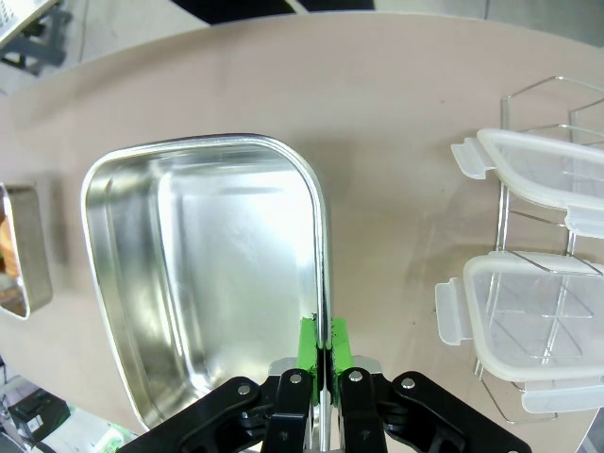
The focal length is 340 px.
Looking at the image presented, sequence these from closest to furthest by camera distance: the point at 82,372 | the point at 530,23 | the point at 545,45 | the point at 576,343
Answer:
1. the point at 545,45
2. the point at 576,343
3. the point at 82,372
4. the point at 530,23

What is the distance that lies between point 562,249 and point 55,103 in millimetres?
691

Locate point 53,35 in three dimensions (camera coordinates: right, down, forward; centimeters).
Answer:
(-147.4, -118.7, 136.9)

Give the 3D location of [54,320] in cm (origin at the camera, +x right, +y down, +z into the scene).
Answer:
(-42.7, 14.6, 46.6)

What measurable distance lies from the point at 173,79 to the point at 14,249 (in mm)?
300

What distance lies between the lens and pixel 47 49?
134.2 cm

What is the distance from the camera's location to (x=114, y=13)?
1293 millimetres

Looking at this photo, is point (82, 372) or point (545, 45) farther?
point (82, 372)

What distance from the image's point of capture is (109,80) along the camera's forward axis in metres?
0.365

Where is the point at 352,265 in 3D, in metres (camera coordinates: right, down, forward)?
(0.051, 0.030, 0.341)

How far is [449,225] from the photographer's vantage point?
31.3 centimetres

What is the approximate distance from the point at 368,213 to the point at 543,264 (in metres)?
0.199

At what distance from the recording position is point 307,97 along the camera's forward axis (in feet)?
1.055

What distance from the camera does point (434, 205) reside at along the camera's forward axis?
313mm

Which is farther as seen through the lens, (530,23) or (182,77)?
(530,23)

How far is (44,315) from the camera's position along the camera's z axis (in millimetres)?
471

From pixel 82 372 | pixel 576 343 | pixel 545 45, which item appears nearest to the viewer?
pixel 545 45

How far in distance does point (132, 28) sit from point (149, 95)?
139.7 cm

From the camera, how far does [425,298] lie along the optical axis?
1.085 feet

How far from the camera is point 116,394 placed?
0.461 m

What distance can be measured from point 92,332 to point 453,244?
513mm

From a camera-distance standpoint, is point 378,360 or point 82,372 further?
point 82,372

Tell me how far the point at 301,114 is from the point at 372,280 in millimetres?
182
